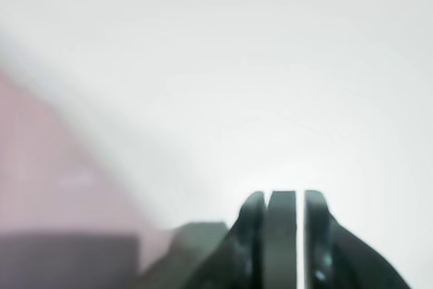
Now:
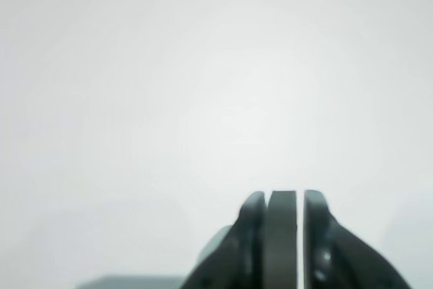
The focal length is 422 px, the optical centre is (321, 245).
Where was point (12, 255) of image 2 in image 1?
out of view
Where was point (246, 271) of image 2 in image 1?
on the gripper
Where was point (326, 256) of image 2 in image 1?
on the gripper
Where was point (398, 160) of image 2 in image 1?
out of view
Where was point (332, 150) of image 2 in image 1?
out of view
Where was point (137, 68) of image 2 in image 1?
out of view
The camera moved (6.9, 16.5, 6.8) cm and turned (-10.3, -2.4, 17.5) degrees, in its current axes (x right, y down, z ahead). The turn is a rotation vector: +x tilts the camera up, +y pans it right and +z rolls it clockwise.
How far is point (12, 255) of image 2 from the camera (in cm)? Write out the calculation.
In image 1: out of view, so can't triangulate
Depth ≈ 13.1 cm
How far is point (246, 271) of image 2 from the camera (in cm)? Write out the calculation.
In image 1: it moves with the camera, so can't triangulate
Depth ≈ 9.2 cm
